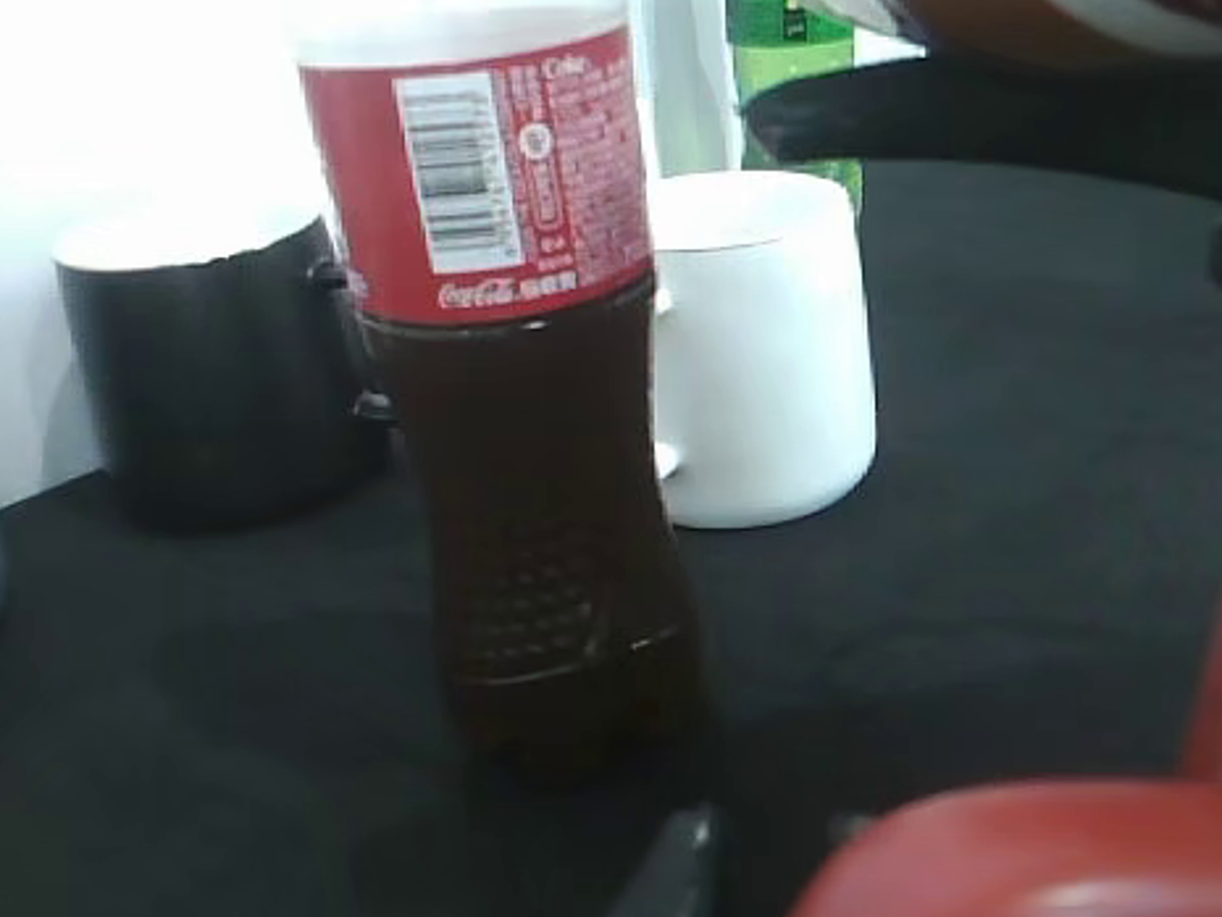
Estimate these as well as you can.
Operator: If I'm looking through this camera, how far away is the white mug near (755, 342)?
A. 35.1 cm B. 70.7 cm
Robot: A.
Operator: Out of the black mug near (203, 356) and the cola bottle, which is closer in?
A. the black mug B. the cola bottle
Robot: B.
Operator: narrower than 4.7 cm, the black mug near (203, 356)?
A. Yes B. No
Robot: B.
Operator: Could you tell me how far apart the cola bottle near (519, 398) and the black mug near (203, 356) really are?
A. 41.2 cm B. 18.8 cm
Robot: B.
